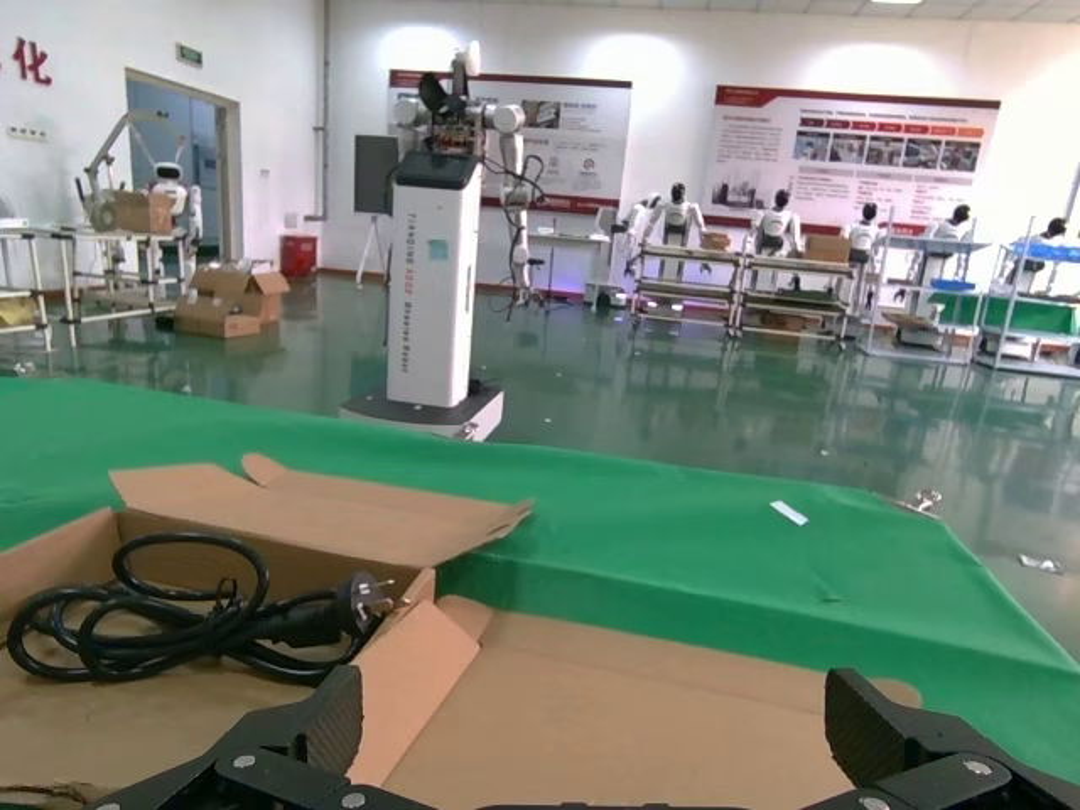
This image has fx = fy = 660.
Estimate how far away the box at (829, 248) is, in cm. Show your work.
Real size ≈ 36.6 cm
Edge pixels: (806, 246), (850, 251)
Size in pixels = √((850 − 806)² + (251 − 246)²) = 44 px
Distance from the camera = focal length × real size / size in pixels = 660 × 36.6 / 44 = 549.0 cm
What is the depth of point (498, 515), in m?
0.59
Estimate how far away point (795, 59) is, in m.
5.90
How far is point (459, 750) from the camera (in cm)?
34.1
